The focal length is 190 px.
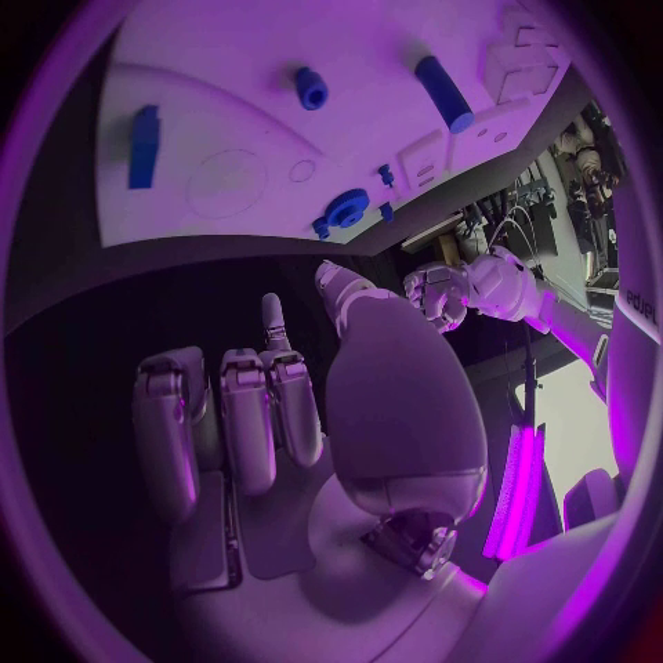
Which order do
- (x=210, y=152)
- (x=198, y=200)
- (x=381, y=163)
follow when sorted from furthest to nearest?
(x=381, y=163), (x=198, y=200), (x=210, y=152)

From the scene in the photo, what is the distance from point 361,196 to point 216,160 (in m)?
0.16

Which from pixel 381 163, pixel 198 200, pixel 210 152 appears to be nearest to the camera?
pixel 210 152

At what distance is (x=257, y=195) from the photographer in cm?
14.0

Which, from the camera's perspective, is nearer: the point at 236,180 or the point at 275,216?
the point at 236,180

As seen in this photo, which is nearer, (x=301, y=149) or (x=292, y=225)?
(x=301, y=149)

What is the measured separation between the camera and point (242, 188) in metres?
0.12

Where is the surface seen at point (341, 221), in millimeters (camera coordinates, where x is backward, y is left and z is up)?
(-221, -20, 112)

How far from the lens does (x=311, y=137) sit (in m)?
0.10

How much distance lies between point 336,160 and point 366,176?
0.07 meters

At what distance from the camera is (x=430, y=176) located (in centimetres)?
20.4

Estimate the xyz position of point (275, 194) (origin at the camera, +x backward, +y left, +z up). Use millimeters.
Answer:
(-150, 46, 101)

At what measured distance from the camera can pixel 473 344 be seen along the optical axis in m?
2.45

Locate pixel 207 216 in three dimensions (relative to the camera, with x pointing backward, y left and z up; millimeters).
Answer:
(-129, 101, 79)

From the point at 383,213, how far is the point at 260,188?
0.21 m

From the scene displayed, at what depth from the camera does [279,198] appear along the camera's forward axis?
159 millimetres

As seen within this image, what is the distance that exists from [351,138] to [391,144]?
0.175 feet

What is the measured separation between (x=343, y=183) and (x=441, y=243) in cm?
175.9

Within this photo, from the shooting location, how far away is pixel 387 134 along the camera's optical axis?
0.12 meters

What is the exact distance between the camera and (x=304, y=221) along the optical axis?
8.87 inches

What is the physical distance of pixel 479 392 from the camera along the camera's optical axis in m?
1.96

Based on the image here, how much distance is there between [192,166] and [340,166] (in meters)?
0.12
